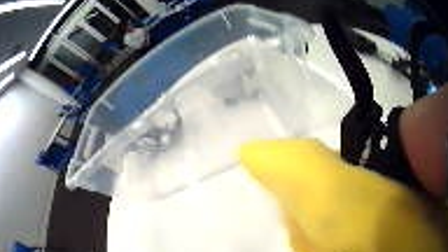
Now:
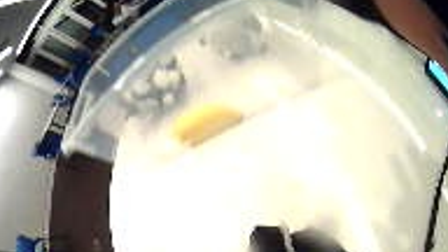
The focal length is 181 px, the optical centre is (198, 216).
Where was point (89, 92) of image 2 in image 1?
[93, 123]
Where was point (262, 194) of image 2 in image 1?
[243, 235]
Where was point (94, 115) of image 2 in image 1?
[96, 156]
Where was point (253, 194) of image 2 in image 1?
[235, 234]
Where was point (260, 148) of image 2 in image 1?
[244, 191]
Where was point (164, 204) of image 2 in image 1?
[157, 234]
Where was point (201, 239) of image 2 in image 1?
out of view
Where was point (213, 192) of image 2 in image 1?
[200, 228]
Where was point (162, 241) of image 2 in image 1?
out of view
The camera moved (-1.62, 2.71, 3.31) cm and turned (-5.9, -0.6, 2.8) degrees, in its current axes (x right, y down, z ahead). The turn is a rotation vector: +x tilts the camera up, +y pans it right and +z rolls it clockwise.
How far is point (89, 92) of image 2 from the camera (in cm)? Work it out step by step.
In image 1: (93, 123)
Lens distortion: too large to triangulate
Depth by eye ≈ 31.7 cm
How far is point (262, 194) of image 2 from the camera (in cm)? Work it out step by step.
In image 1: (243, 235)
Lens distortion: small
With the camera's turn undone = (243, 235) rotated by (5.9, 0.6, -2.8) degrees = (245, 214)
Parallax in y = 214 - 194 = 20 px
Pixels from centre = 214 - 216 = -2 px
Depth = (focal length · move down - pixels from centre · move ahead) / parallax = (181 · 2.71 - (-2) · 3.31) / 20 = (490.51 - (-6.62)) / 20 = 497.13 / 20 = 24.9 cm
